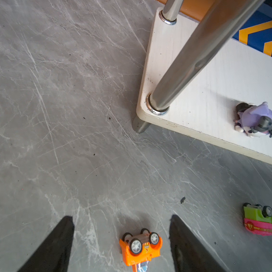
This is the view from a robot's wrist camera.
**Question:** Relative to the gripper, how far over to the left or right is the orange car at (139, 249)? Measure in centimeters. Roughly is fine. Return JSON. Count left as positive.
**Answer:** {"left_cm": -2}

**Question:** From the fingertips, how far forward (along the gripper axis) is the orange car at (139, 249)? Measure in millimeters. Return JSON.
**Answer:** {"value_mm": 37}

